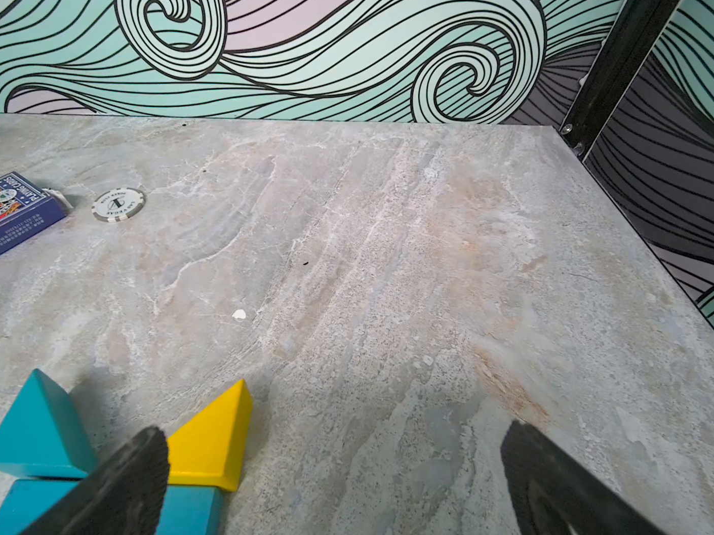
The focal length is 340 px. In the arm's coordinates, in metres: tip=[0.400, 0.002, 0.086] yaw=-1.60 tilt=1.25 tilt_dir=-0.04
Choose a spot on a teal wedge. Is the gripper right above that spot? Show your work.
Teal wedge: at (40, 428)
Spot straight below the gripper: (326, 532)
Error right in the image ≈ -0.127 m
Error up in the image ≈ 0.029 m
Image right, in the arm's axes = (cos(yaw), sin(yaw)) = (cos(-1.60), sin(-1.60)) = (-0.029, -1.000)
Image up, in the arm's axes = (-sin(yaw), cos(yaw)) = (1.000, -0.029)
Move = error right × image right + error up × image up = -0.127 × (-0.029, -1.000) + 0.029 × (1.000, -0.029) = (0.033, 0.126) m
Target = tip + move = (0.400, 0.002) + (0.033, 0.126) = (0.433, 0.128) m
Length of the move = √(0.033² + 0.126²) = 0.130 m
Lined up (within 0.02 m)? 0.130 ≥ 0.02, so no
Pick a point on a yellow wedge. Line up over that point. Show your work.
Yellow wedge: at (215, 438)
Spot straight below the gripper: (326, 532)
Error right in the image ≈ -0.051 m
Error up in the image ≈ 0.029 m
Image right, in the arm's axes = (cos(yaw), sin(yaw)) = (cos(-1.60), sin(-1.60)) = (-0.029, -1.000)
Image up, in the arm's axes = (-sin(yaw), cos(yaw)) = (1.000, -0.029)
Move = error right × image right + error up × image up = -0.051 × (-0.029, -1.000) + 0.029 × (1.000, -0.029) = (0.030, 0.050) m
Target = tip + move = (0.400, 0.002) + (0.030, 0.050) = (0.430, 0.052) m
Length of the move = √(0.030² + 0.050²) = 0.058 m
Lined up to begin with (within 0.02 m)? 0.058 ≥ 0.02, so no
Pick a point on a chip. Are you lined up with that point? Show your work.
Chip: at (118, 203)
Spot straight below the gripper: (326, 532)
Error right in the image ≈ -0.181 m
Error up in the image ≈ 0.214 m
Image right, in the arm's axes = (cos(yaw), sin(yaw)) = (cos(-1.60), sin(-1.60)) = (-0.029, -1.000)
Image up, in the arm's axes = (-sin(yaw), cos(yaw)) = (1.000, -0.029)
Move = error right × image right + error up × image up = -0.181 × (-0.029, -1.000) + 0.214 × (1.000, -0.029) = (0.219, 0.175) m
Target = tip + move = (0.400, 0.002) + (0.219, 0.175) = (0.619, 0.177) m
Length of the move = √(0.219² + 0.175²) = 0.280 m
Lined up (within 0.02 m)? 0.280 ≥ 0.02, so no
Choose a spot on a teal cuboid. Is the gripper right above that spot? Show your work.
Teal cuboid: at (181, 528)
Spot straight below the gripper: (326, 532)
Error right in the image ≈ -0.059 m
Error up in the image ≈ -0.002 m
Image right, in the arm's axes = (cos(yaw), sin(yaw)) = (cos(-1.60), sin(-1.60)) = (-0.029, -1.000)
Image up, in the arm's axes = (-sin(yaw), cos(yaw)) = (1.000, -0.029)
Move = error right × image right + error up × image up = -0.059 × (-0.029, -1.000) + (-0.002) × (1.000, -0.029) = (0.000, 0.059) m
Target = tip + move = (0.400, 0.002) + (0.000, 0.059) = (0.400, 0.061) m
Length of the move = √(0.000² + 0.059²) = 0.059 m
Lined up (within 0.02 m)? 0.059 ≥ 0.02, so no
